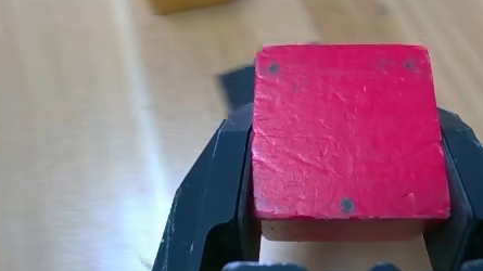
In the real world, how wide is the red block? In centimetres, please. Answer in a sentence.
The breadth of the red block is about 4.0 cm.
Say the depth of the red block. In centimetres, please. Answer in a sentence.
The estimated depth of the red block from the camera is 9.0 cm.
